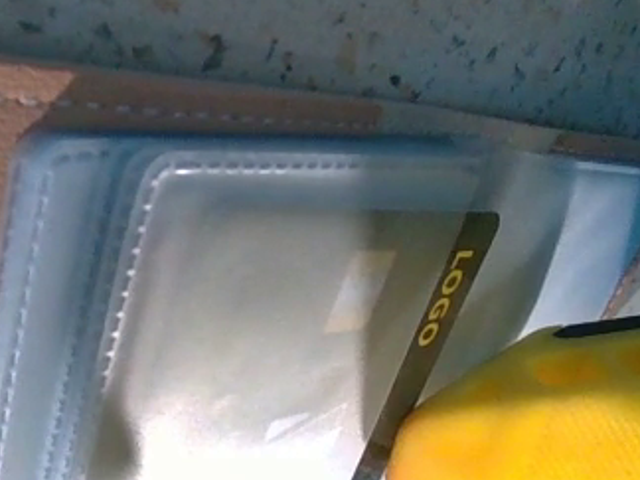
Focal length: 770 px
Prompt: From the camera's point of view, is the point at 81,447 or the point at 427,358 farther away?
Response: The point at 427,358

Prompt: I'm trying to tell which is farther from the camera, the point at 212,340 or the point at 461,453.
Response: The point at 461,453

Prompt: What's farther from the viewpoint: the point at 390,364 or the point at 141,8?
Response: The point at 390,364

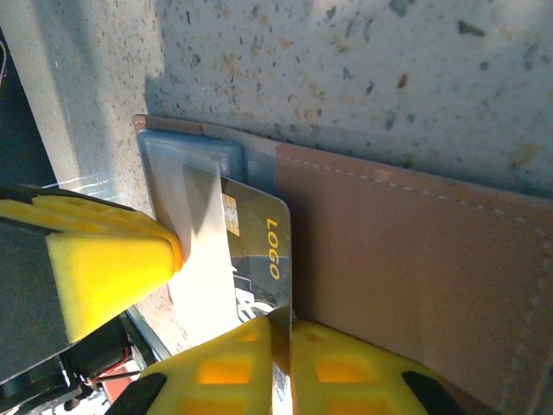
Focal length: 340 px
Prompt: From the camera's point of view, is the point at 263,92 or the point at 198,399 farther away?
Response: The point at 263,92

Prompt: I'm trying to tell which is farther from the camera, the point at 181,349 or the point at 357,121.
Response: The point at 181,349

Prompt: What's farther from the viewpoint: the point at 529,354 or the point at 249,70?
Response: The point at 249,70

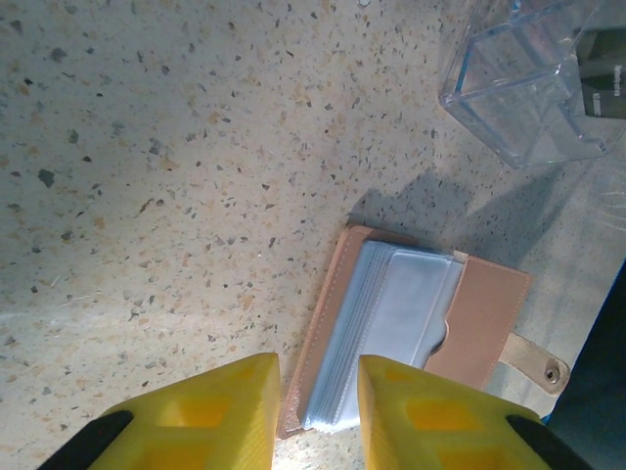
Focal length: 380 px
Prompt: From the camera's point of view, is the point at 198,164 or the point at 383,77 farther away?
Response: The point at 383,77

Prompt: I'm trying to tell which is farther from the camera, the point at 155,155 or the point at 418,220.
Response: The point at 418,220

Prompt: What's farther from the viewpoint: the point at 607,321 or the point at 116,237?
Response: The point at 607,321

